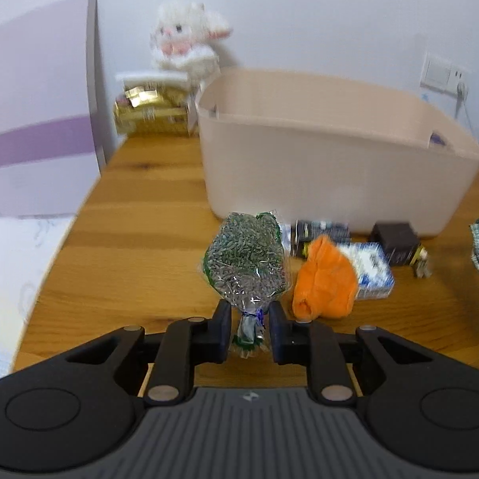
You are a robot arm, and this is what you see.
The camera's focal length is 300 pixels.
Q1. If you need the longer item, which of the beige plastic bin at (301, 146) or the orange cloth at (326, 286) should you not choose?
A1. The orange cloth.

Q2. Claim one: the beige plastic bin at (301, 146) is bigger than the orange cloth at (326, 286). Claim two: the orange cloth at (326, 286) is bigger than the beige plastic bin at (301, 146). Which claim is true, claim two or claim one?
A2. Claim one.

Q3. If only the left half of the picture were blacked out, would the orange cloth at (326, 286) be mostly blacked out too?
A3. No.

